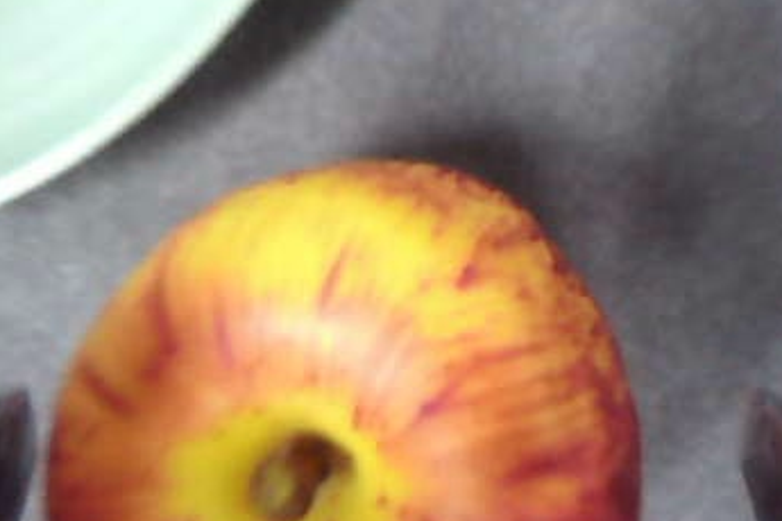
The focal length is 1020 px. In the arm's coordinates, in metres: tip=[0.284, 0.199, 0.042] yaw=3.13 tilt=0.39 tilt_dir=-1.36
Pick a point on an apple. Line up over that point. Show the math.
Apple: pixel (343, 451)
Going straight down, the gripper lands at: (393, 418)
Offset right in the picture ≈ -0.004 m
Offset up in the picture ≈ 0.000 m
Picture right, in the arm's axes = (cos(yaw), sin(yaw)) = (cos(3.13), sin(3.13)) = (-1.000, 0.012)
Picture up, in the arm's axes = (-sin(yaw), cos(yaw)) = (-0.012, -1.000)
Move = offset right · picture right + offset up · picture up = -0.004 · (-1.000, 0.012) + 0.000 · (-0.012, -1.000) = (0.004, 0.000) m
Goal = tip + move = (0.284, 0.199) + (0.004, 0.000) = (0.288, 0.199) m
Length of the move = √(0.004² + 0.000²) = 0.004 m
Lined up before moving (within 0.02 m)? 0.004 < 0.02, so yes
